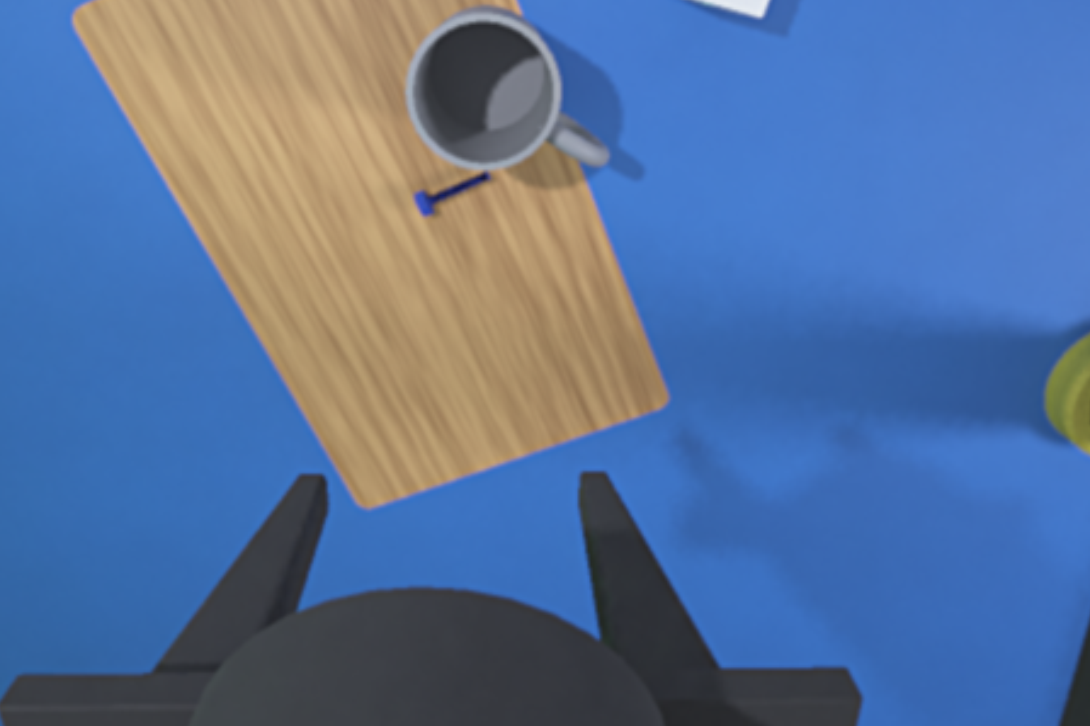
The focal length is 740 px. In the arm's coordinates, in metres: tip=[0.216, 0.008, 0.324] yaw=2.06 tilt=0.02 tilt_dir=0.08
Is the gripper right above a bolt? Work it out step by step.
Bolt: at (447, 193)
Where the gripper would land: (481, 179)
Gap right in the picture ≈ -0.019 m
Gap up in the picture ≈ -0.007 m
Picture right, in the arm's axes = (cos(yaw), sin(yaw)) = (cos(2.06), sin(2.06)) = (-0.470, 0.883)
Picture up, in the arm's axes = (-sin(yaw), cos(yaw)) = (-0.883, -0.470)
Move = gap right × picture right + gap up × picture up = -0.019 × (-0.470, 0.883) + (-0.007) × (-0.883, -0.470) = (0.015, -0.013) m
Target = tip + move = (0.216, 0.008) + (0.015, -0.013) = (0.231, -0.005) m
Length of the move = √(0.015² + (-0.013)²) = 0.01985 m
Lined up (within 0.02 m)? 0.01985 < 0.02, so yes
